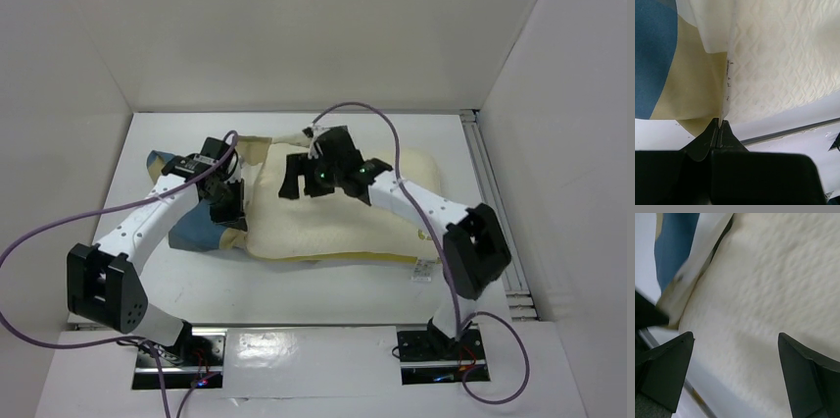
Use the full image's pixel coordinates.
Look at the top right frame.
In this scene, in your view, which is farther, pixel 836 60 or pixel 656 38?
pixel 836 60

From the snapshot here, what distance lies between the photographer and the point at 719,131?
109mm

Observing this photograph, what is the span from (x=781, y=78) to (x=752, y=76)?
0.040m

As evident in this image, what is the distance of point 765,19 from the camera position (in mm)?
172

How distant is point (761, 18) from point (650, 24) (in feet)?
0.363

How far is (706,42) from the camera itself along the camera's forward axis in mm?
177

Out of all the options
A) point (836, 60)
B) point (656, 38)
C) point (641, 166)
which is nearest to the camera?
point (641, 166)

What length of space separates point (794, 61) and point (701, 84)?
0.383ft

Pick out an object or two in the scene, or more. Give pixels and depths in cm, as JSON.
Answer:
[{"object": "pillow", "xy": [794, 60], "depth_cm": 20.8}]

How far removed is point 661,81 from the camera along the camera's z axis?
0.635ft

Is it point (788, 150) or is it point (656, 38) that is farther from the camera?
point (788, 150)

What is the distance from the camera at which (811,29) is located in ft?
0.653

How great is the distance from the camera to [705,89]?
204 millimetres

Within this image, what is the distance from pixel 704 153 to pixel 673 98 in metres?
0.150

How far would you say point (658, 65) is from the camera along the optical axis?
184mm

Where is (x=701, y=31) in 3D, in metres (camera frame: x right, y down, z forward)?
(-0.037, -0.073, 0.170)

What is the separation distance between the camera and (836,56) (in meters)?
0.233

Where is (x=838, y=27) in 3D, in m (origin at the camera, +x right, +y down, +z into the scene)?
(0.124, -0.093, 0.215)
